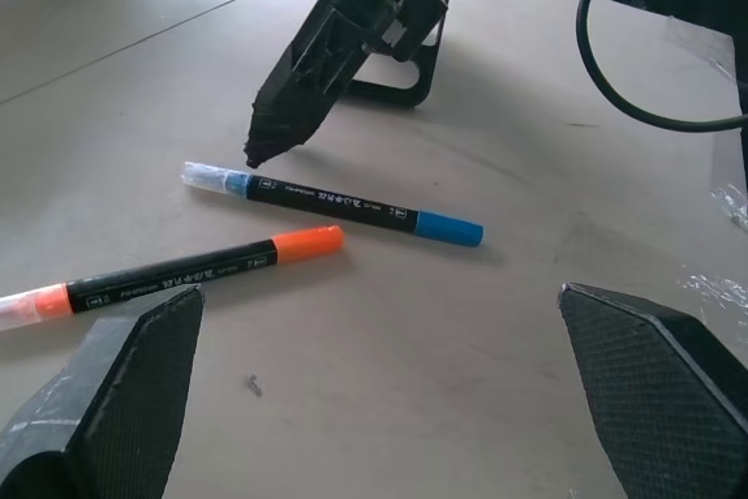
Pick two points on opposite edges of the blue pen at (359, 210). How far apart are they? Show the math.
Physical size ≈ 14.3 cm
Opposite edges: (182, 173), (483, 236)
Size in the image = √((483 - 182)² + (236 - 173)²) = 308 px
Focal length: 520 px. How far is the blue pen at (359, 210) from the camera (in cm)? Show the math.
Distance = focal length · physical size / size in the image = 520 · 14.3 / 308 = 24.1 cm
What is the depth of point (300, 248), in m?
0.217
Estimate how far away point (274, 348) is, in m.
0.187
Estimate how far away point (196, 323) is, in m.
0.096
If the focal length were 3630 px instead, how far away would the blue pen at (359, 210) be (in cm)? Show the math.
Distance = focal length · physical size / size in the image = 3630 · 14.3 / 308 = 168.5 cm
